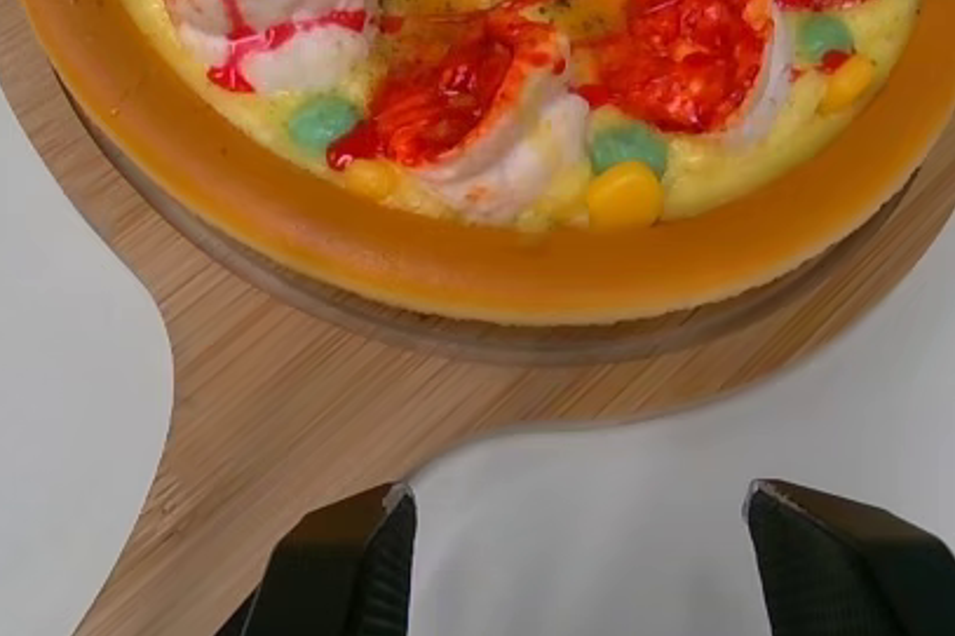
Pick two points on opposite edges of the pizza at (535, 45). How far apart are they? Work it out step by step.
Physical size ≈ 12.6 cm
Endpoints: (153, 45), (904, 45)
Apparent size = 904 − 153 = 751 px
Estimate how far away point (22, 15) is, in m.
0.159
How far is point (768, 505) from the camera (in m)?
0.112
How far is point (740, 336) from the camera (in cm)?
16.0
